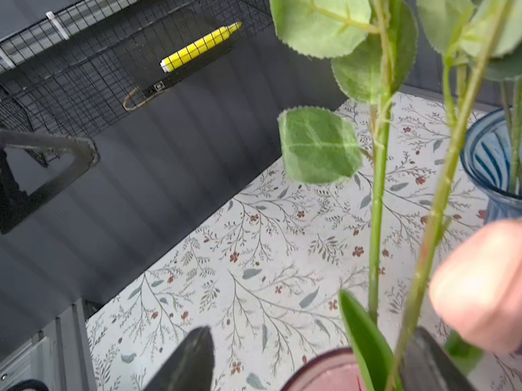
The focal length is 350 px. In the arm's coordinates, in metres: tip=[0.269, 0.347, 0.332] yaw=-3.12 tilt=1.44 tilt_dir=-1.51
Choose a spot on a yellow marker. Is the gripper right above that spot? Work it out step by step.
Yellow marker: pixel (181, 57)
Where the gripper would land: below the picture
Gap right in the picture ≈ -0.177 m
Gap up in the picture ≈ 0.392 m
Picture right, in the arm's axes = (cos(yaw), sin(yaw)) = (cos(-3.12), sin(-3.12)) = (-1.000, -0.022)
Picture up, in the arm's axes = (-sin(yaw), cos(yaw)) = (0.022, -1.000)
Move = gap right × picture right + gap up × picture up = -0.177 × (-1.000, -0.022) + 0.392 × (0.022, -1.000) = (0.186, -0.388) m
New position = tip + move = (0.269, 0.347) + (0.186, -0.388) = (0.455, -0.041) m
Distance to move = √(0.186² + (-0.388)²) = 0.430 m
Lined up (within 0.02 m)? 0.430 ≥ 0.02, so no
